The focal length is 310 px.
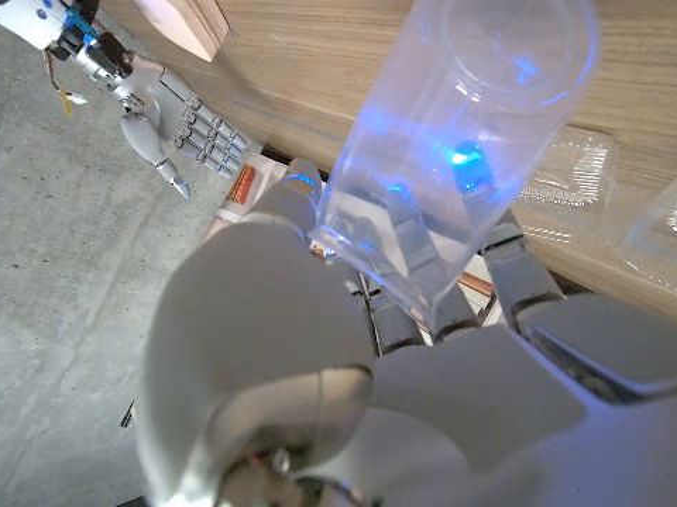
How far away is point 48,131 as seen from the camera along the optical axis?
0.681 m

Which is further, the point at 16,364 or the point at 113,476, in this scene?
the point at 113,476

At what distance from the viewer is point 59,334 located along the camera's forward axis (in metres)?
0.857

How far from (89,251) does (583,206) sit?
1.068 m

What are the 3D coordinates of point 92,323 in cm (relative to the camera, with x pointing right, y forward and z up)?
(-76.3, 91.5, -19.9)

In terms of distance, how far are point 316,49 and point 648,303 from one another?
21.42 inches

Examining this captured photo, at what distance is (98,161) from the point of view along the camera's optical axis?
77.4cm

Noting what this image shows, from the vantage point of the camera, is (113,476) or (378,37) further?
(113,476)

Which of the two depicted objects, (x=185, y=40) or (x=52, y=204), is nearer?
(x=185, y=40)

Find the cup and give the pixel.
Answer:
(454, 148)

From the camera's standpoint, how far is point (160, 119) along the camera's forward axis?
0.466 meters

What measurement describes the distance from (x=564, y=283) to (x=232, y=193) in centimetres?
81.7

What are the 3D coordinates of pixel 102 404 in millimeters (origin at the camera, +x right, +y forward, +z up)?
(-849, 1050, -499)

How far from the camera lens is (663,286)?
396mm

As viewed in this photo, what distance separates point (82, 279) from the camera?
84.9cm

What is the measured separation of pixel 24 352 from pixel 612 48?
1.245 metres

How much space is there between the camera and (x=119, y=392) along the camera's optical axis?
3.554ft

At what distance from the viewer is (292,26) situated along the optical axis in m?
0.344
